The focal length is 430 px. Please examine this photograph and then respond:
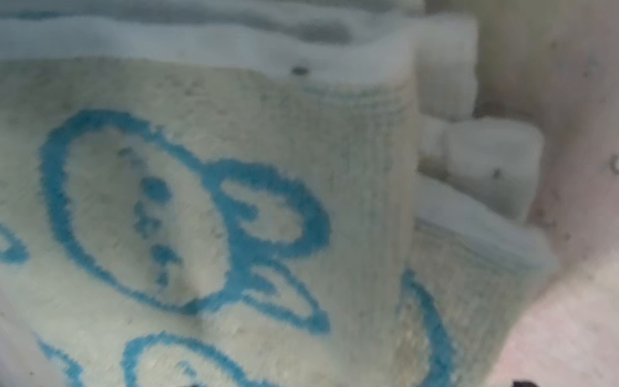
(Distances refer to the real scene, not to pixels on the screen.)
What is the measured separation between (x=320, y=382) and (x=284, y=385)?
1.0 centimetres

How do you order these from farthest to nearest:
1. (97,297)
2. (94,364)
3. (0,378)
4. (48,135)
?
(0,378) > (94,364) > (97,297) > (48,135)

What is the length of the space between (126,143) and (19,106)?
22 mm

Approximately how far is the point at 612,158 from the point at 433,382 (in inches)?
2.06

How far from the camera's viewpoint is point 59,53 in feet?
0.258

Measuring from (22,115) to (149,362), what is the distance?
7.0cm

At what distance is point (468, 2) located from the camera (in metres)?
0.068

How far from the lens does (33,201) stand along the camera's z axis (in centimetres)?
10.5

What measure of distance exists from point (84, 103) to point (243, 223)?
3.6cm

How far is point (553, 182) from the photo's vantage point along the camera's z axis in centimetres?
8.0

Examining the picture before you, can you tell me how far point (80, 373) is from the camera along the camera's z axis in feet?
0.486

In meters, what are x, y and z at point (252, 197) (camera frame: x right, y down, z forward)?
(-0.010, 0.000, 0.079)

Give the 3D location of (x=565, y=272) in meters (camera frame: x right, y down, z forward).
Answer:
(0.055, 0.016, 0.091)

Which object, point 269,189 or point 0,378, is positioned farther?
point 0,378

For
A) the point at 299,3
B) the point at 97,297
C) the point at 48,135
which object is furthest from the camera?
the point at 97,297

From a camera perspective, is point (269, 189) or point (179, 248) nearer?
point (269, 189)

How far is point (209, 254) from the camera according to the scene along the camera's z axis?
9.4cm

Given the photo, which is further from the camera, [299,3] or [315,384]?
[315,384]

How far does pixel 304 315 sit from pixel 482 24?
0.062m

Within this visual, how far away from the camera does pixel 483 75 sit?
7.4cm

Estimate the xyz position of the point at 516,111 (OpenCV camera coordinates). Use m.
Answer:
(0.038, -0.014, 0.075)

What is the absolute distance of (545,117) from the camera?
7.4 cm

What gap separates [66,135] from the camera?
0.090 metres
